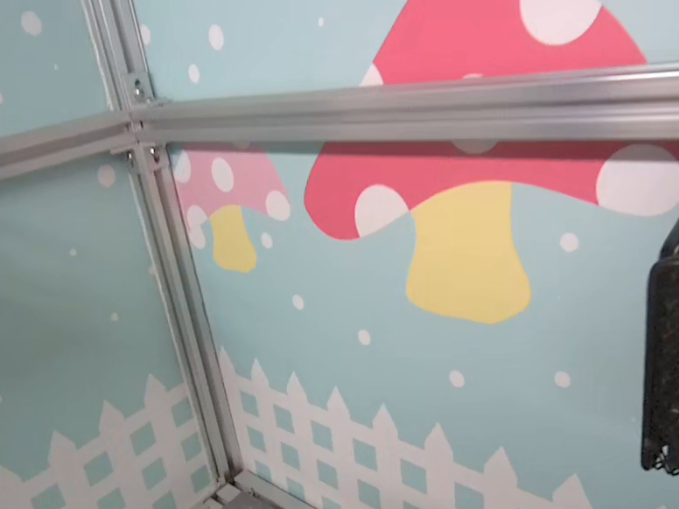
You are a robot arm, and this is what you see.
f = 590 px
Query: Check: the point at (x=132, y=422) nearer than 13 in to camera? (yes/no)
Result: No
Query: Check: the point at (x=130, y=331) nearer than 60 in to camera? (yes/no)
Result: Yes
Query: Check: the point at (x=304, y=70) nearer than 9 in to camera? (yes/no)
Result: No
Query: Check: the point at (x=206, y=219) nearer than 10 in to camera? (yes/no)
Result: No
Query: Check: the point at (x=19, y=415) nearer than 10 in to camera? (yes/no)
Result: No
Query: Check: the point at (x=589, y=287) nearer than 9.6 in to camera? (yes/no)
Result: No
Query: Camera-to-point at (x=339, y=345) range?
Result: Approximately 22.1 in
